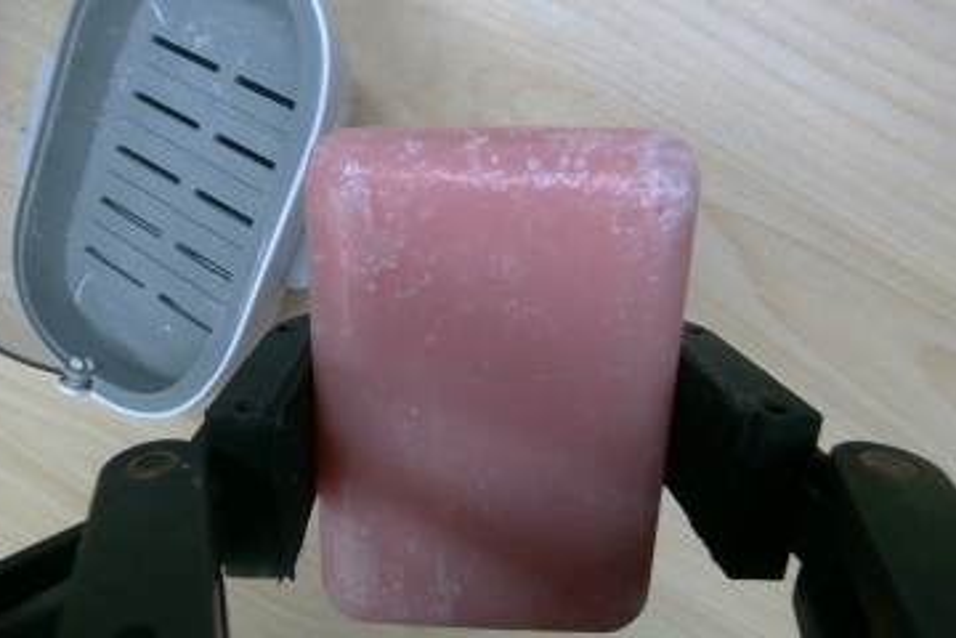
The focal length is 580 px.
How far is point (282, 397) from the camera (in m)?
0.074
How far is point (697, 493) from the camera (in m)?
0.081
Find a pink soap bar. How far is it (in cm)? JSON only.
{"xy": [503, 237], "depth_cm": 7.3}
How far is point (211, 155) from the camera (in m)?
0.161
